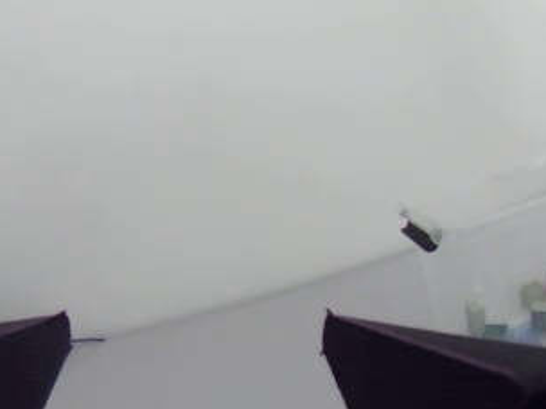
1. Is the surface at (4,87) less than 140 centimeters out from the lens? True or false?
True
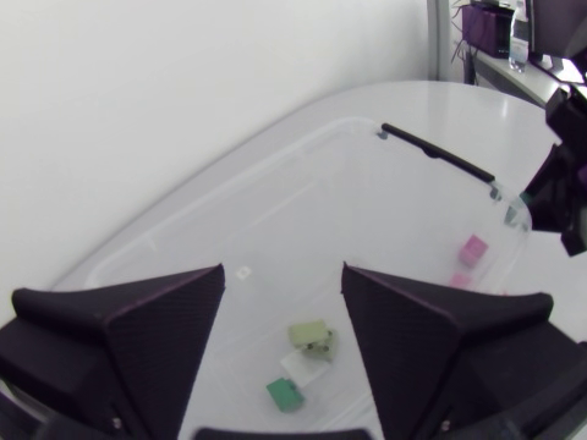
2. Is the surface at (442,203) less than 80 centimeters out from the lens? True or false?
True
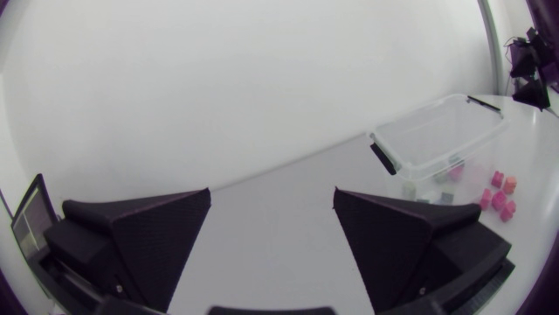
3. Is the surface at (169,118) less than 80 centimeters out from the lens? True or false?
True
